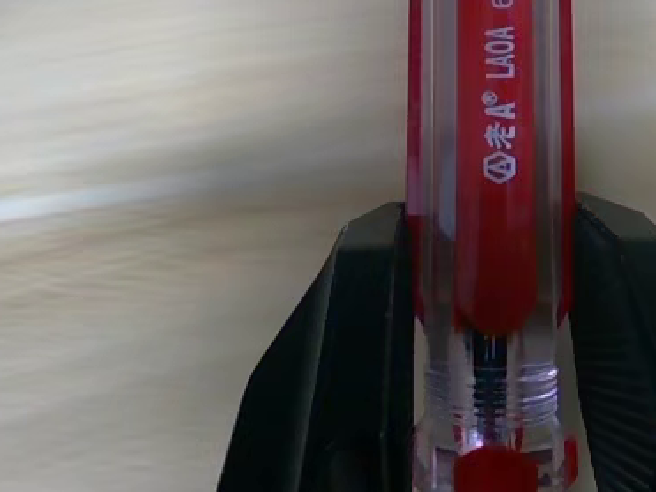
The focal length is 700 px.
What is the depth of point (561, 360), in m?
0.095
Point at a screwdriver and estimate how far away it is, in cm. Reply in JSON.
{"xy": [490, 156], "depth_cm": 8.7}
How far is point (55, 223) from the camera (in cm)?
10.6
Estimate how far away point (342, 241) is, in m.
0.082
